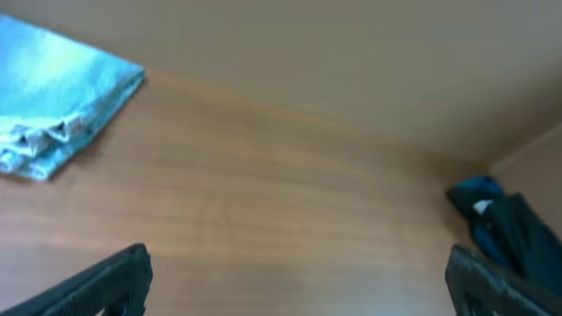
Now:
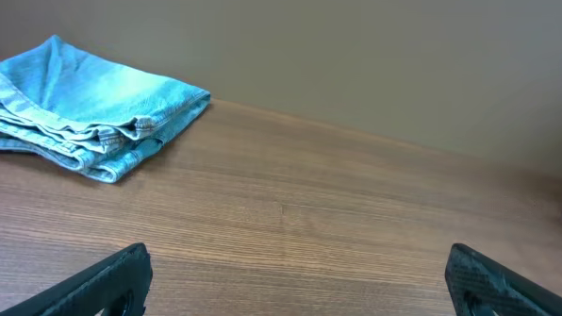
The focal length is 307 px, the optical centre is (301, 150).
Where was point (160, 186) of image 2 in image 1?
[93, 180]
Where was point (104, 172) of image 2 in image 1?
[34, 170]
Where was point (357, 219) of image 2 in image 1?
[271, 206]
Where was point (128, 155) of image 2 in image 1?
[58, 151]
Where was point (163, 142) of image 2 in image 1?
[94, 132]
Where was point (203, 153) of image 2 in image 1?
[135, 141]
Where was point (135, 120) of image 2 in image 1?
[63, 123]
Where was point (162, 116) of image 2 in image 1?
[92, 109]
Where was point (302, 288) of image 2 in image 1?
[214, 271]
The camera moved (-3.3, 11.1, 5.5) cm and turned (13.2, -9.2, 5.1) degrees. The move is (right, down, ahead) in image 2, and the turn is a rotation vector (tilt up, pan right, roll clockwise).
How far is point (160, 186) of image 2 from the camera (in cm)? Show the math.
Match in image 1: (93, 180)
Lens distortion: small
Corrected for the turn = (93, 180) rotated by (-13.2, 9.2, -5.1) degrees = (156, 264)
Disparity in y = 264 - 186 = 78 px
Pixels from centre = 264 - 150 = 114 px
Depth = (focal length · move down - pixels from centre · move ahead) / disparity = (307 · 11.1 - 114 · 5.5) / 78 = (3407.7 - 627) / 78 = 2780.7 / 78 = 35.6 cm
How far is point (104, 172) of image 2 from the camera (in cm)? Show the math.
Match in image 1: (34, 170)
Lens distortion: small
Corrected for the turn = (34, 170) rotated by (-13.2, 9.2, -5.1) degrees = (106, 257)
Disparity in y = 257 - 172 = 85 px
Pixels from centre = 257 - 150 = 107 px
Depth = (focal length · move down - pixels from centre · move ahead) / disparity = (307 · 11.1 - 107 · 5.5) / 85 = (3407.7 - 588.5) / 85 = 2819.2 / 85 = 33.2 cm
